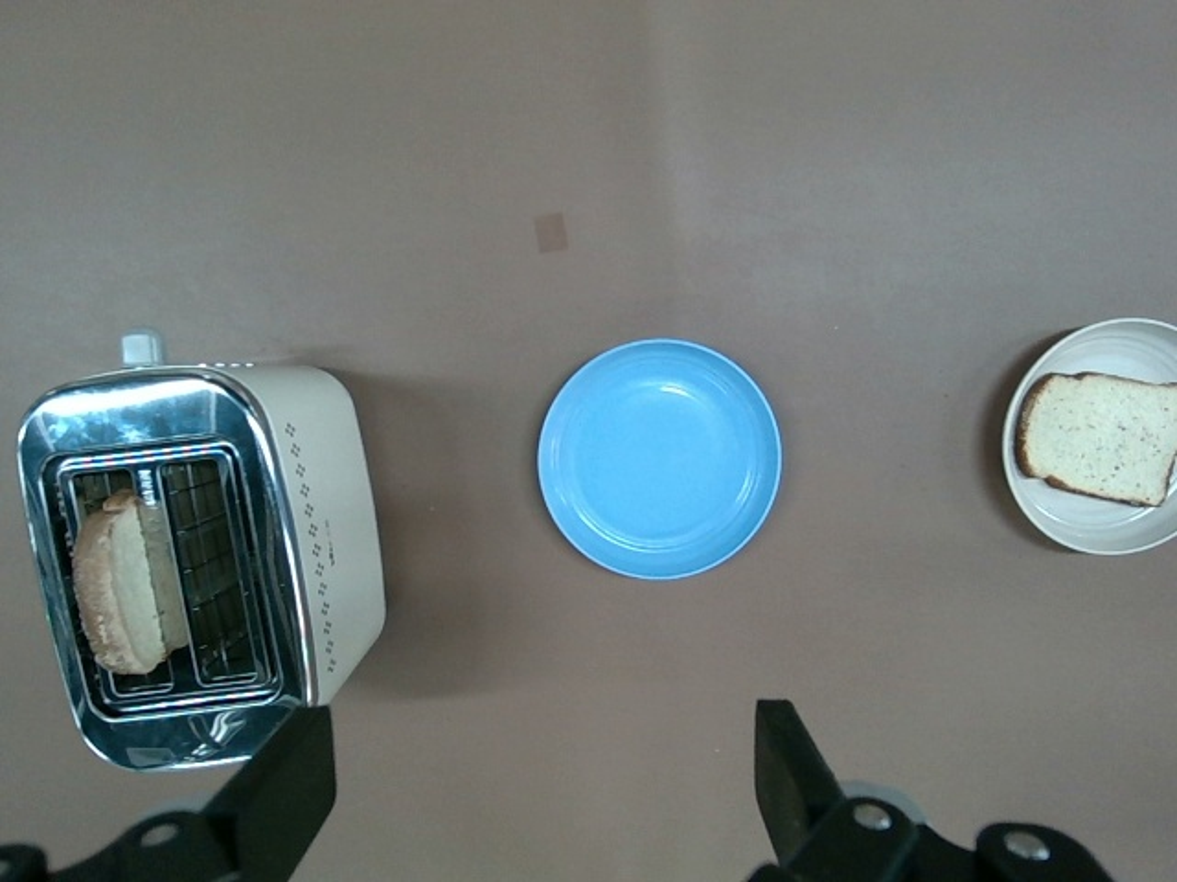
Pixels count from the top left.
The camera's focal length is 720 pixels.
the plate located at (659, 440) span across ... 20cm
camera range to the plate located at (659, 440) ... 60cm
distance from camera to the toaster located at (243, 454) ... 42cm
